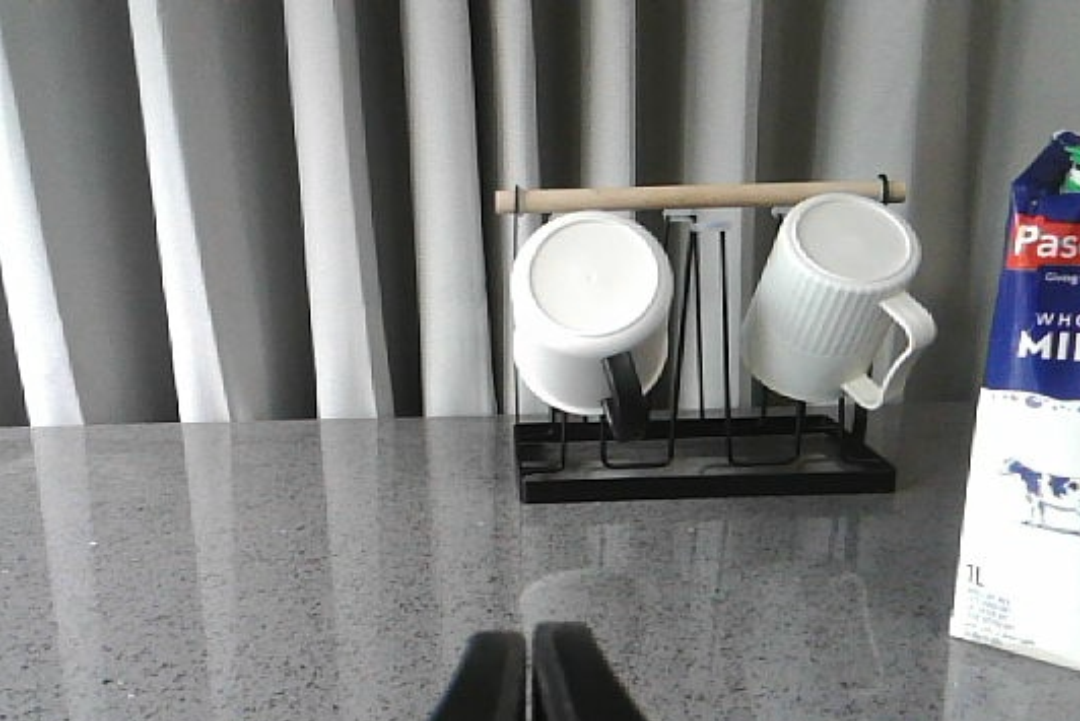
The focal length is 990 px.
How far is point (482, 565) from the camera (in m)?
0.51
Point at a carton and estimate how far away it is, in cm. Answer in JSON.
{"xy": [1078, 539], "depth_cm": 38.8}
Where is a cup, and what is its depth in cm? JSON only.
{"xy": [829, 299], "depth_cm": 54.0}
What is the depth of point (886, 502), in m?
0.58
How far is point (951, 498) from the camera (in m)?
0.58
